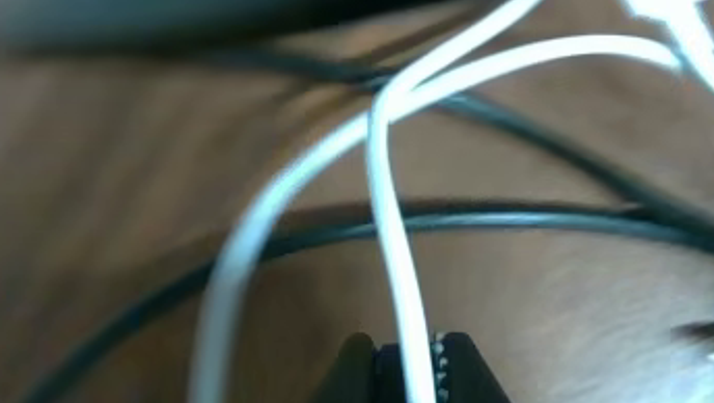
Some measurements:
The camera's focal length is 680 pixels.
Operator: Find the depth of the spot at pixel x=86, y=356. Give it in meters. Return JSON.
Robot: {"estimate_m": 0.148}
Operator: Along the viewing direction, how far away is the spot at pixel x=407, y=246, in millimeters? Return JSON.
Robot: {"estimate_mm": 133}
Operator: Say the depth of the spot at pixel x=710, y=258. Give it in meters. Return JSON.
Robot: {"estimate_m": 0.128}
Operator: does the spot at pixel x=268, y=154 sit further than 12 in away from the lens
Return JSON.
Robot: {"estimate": false}
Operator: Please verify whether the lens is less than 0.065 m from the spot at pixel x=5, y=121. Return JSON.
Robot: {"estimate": false}
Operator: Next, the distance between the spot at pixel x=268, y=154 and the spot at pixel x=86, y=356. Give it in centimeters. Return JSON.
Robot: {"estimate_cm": 5.6}
